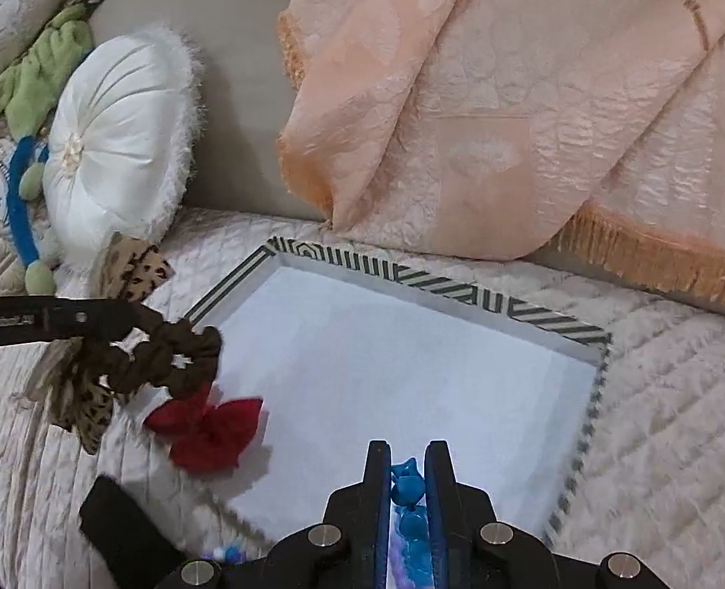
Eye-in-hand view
The point at <516, 21> appears at a camera distance of 0.279 m.
In the real scene, the point at <687, 435> and the point at <477, 468> are separated by 0.160 m, point to point.
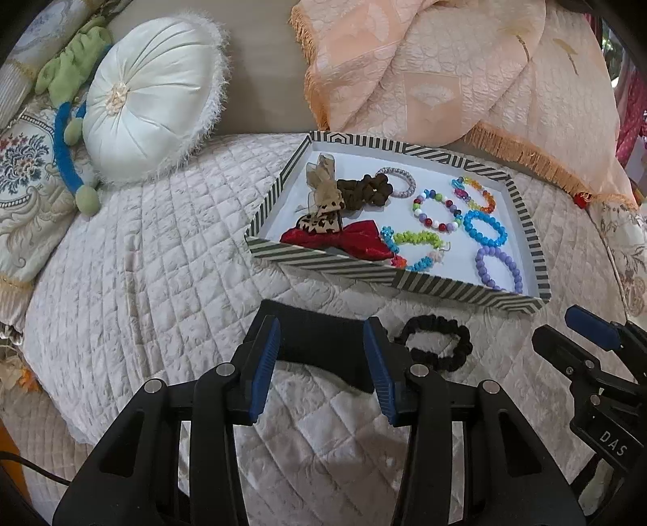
The point at <256, 446> appears at a camera distance of 0.152 m.
In the real scene, the point at <124, 350> and the point at <297, 427> are separated by 0.197 m, point to point.
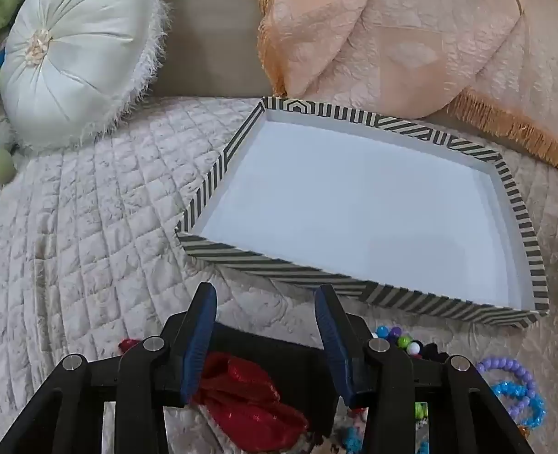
The point at <410, 6> appears at a camera distance of 0.270 m.
In the real scene, the point at <225, 116> and the point at <121, 50> are separated by 0.187 m, point to point.
